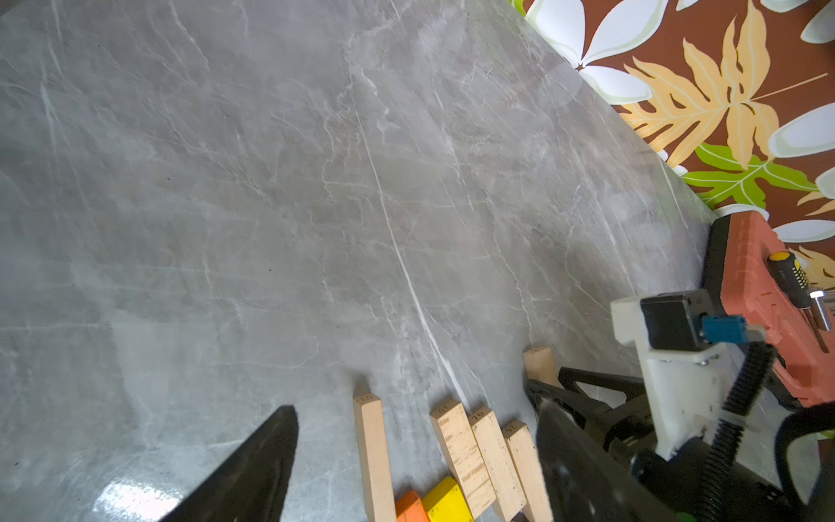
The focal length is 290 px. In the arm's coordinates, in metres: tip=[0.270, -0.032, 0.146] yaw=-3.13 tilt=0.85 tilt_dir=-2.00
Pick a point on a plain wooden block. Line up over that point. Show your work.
Plain wooden block: at (450, 423)
Where the gripper would land: (334, 380)
Error right in the picture: about 0.089 m
Error up in the picture: about -0.032 m
Picture right, in the arm's axes = (cos(yaw), sin(yaw)) = (cos(-3.13), sin(-3.13)) = (-1.000, -0.012)
Picture up, in the arm's axes = (-sin(yaw), cos(yaw)) = (0.012, -1.000)
Move = error right * picture right + error up * picture up = 0.089 * (-1.000, -0.012) + (-0.032) * (0.012, -1.000) = (-0.089, 0.031) m
New position = tip + move = (0.270, -0.032) + (-0.089, 0.031) = (0.181, -0.001) m
Distance to move = sqrt((-0.089)^2 + 0.031^2) = 0.094 m
Lined up already (within 0.02 m)? 0.094 >= 0.02, so no
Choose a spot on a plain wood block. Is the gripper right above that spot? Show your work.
Plain wood block: at (517, 433)
Where the gripper would land: (334, 380)
Error right in the picture: about 0.155 m
Error up in the picture: about -0.046 m
Picture right, in the arm's axes = (cos(yaw), sin(yaw)) = (cos(-3.13), sin(-3.13)) = (-1.000, -0.012)
Picture up, in the arm's axes = (-sin(yaw), cos(yaw)) = (0.012, -1.000)
Move = error right * picture right + error up * picture up = 0.155 * (-1.000, -0.012) + (-0.046) * (0.012, -1.000) = (-0.156, 0.044) m
New position = tip + move = (0.270, -0.032) + (-0.156, 0.044) = (0.114, 0.012) m
Distance to move = sqrt((-0.156)^2 + 0.044^2) = 0.162 m
Lined up (within 0.02 m)? 0.162 >= 0.02, so no
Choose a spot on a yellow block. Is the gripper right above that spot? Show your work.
Yellow block: at (445, 503)
Where the gripper would land: (334, 380)
Error right in the picture: about 0.083 m
Error up in the picture: about -0.082 m
Picture right, in the arm's axes = (cos(yaw), sin(yaw)) = (cos(-3.13), sin(-3.13)) = (-1.000, -0.012)
Picture up, in the arm's axes = (-sin(yaw), cos(yaw)) = (0.012, -1.000)
Move = error right * picture right + error up * picture up = 0.083 * (-1.000, -0.012) + (-0.082) * (0.012, -1.000) = (-0.084, 0.081) m
New position = tip + move = (0.270, -0.032) + (-0.084, 0.081) = (0.186, 0.049) m
Distance to move = sqrt((-0.084)^2 + 0.081^2) = 0.117 m
Lined up (within 0.02 m)? 0.117 >= 0.02, so no
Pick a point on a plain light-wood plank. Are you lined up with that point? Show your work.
Plain light-wood plank: at (540, 363)
Where the gripper would land: (334, 380)
Error right in the picture: about 0.196 m
Error up in the picture: about 0.007 m
Picture right, in the arm's axes = (cos(yaw), sin(yaw)) = (cos(-3.13), sin(-3.13)) = (-1.000, -0.012)
Picture up, in the arm's axes = (-sin(yaw), cos(yaw)) = (0.012, -1.000)
Move = error right * picture right + error up * picture up = 0.196 * (-1.000, -0.012) + 0.007 * (0.012, -1.000) = (-0.196, -0.009) m
New position = tip + move = (0.270, -0.032) + (-0.196, -0.009) = (0.074, -0.041) m
Distance to move = sqrt((-0.196)^2 + (-0.009)^2) = 0.196 m
Lined up (within 0.02 m)? 0.196 >= 0.02, so no
